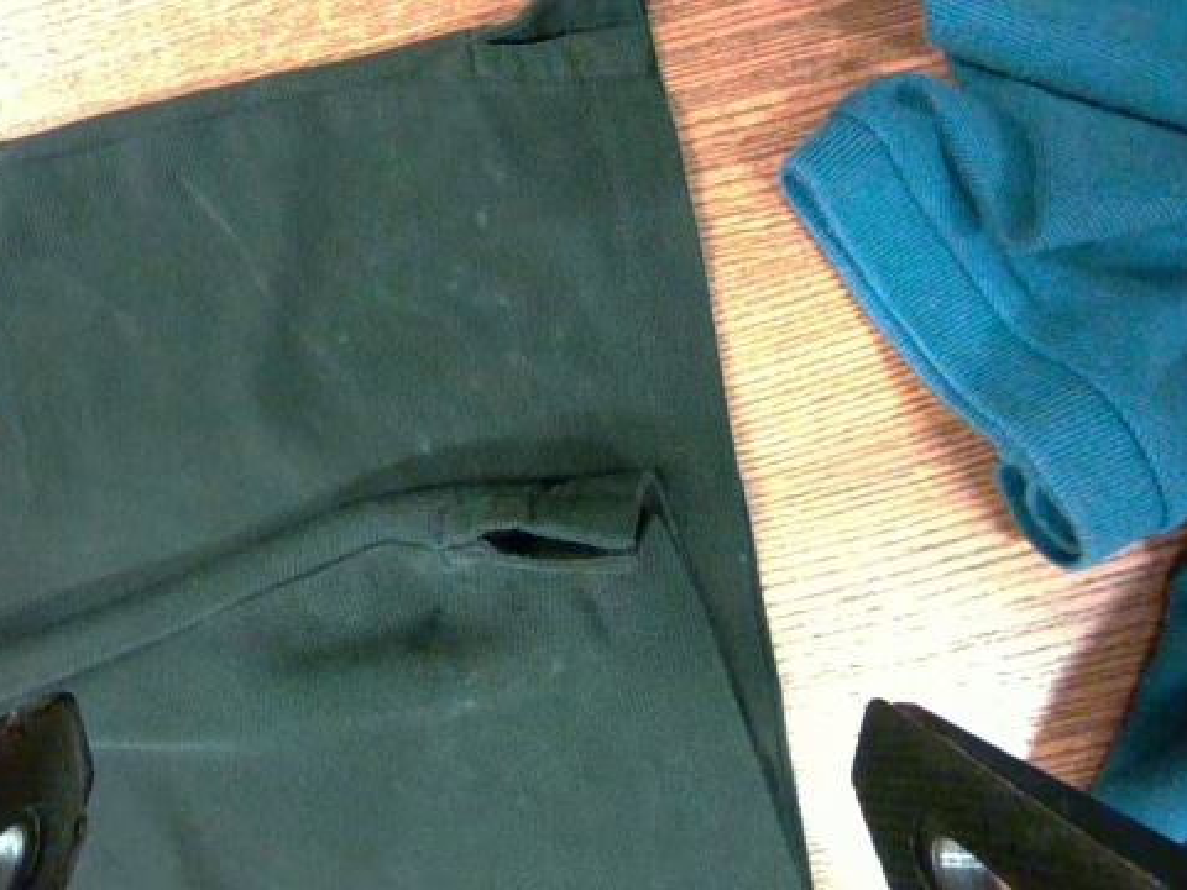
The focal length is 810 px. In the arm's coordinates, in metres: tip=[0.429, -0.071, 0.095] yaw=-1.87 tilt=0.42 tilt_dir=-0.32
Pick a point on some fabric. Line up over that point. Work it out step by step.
Fabric: pixel (1044, 206)
Where the gripper would land: (488, 578)
Offset right in the picture ≈ 0.124 m
Offset up in the picture ≈ 0.086 m
Picture right, in the arm's axes = (cos(yaw), sin(yaw)) = (cos(-1.87), sin(-1.87)) = (-0.295, -0.956)
Picture up, in the arm's axes = (-sin(yaw), cos(yaw)) = (0.956, -0.295)
Move = offset right × picture right + offset up × picture up = 0.124 × (-0.295, -0.956) + 0.086 × (0.956, -0.295) = (0.046, -0.144) m
Goal = tip + move = (0.429, -0.071) + (0.046, -0.144) = (0.475, -0.215) m
Distance to move = √(0.046² + (-0.144)²) = 0.151 m
Already lined up (within 0.02 m)? 0.151 ≥ 0.02, so no
